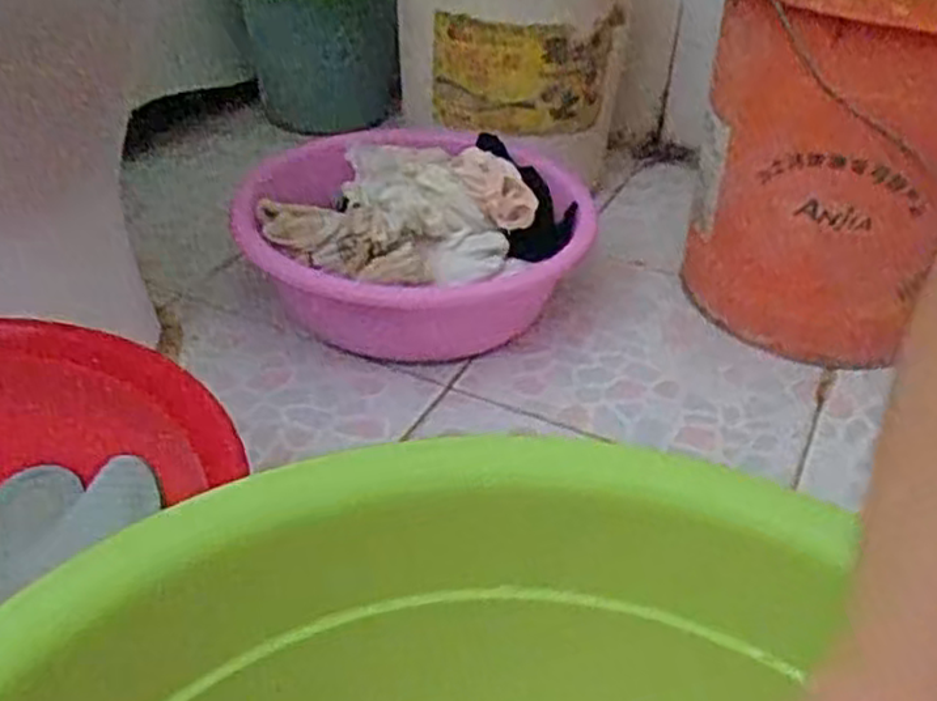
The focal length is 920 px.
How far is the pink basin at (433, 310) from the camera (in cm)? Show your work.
Opposite edges: (230, 221), (591, 246)
Actual size ~ 35.3 cm
Size in the image = sqrt((591 - 230)**2 + (246 - 221)**2) = 362 px
Depth = focal length * actual size / size in the image = 920 * 35.3 / 362 = 89.7 cm
